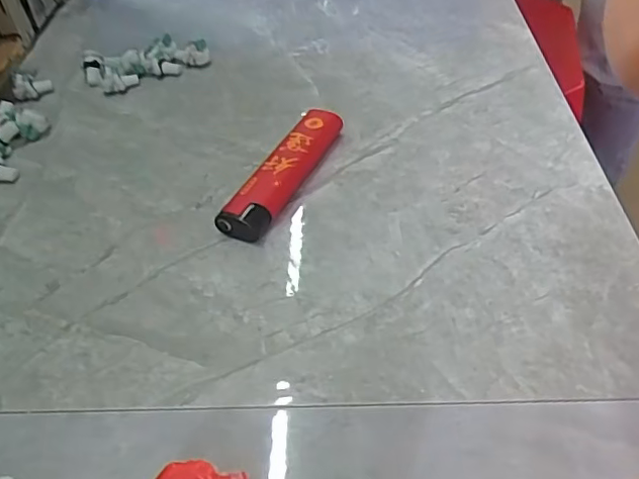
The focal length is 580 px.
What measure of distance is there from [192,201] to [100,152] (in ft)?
0.206

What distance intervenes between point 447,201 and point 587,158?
6.6 cm

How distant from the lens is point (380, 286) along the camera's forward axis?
20.0 cm

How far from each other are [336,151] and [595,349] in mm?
132

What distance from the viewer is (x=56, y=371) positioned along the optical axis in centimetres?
18.5

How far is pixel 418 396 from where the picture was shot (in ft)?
0.557

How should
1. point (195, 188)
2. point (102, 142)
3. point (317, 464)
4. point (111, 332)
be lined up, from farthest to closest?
point (102, 142), point (195, 188), point (111, 332), point (317, 464)

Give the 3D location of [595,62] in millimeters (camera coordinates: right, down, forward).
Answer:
(435, -280, 908)

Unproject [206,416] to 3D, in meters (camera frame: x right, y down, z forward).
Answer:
(-0.033, 0.052, 0.170)

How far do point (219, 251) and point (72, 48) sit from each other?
0.209 m

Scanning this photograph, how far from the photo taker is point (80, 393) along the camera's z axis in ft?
0.585

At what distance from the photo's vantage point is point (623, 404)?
0.537 ft

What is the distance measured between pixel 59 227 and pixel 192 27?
0.182 meters

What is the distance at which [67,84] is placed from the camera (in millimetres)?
314

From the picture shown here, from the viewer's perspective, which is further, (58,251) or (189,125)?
(189,125)

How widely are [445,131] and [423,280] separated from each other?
0.090 m

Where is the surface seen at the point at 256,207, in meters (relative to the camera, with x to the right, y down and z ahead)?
(-0.024, -0.012, 0.218)

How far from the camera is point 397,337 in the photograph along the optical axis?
0.606 ft

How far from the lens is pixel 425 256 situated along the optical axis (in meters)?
0.208

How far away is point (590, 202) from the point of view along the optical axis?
0.221 m

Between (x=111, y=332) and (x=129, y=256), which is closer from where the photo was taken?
(x=111, y=332)

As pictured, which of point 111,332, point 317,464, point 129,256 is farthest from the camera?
point 129,256

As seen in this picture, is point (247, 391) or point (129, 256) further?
point (129, 256)
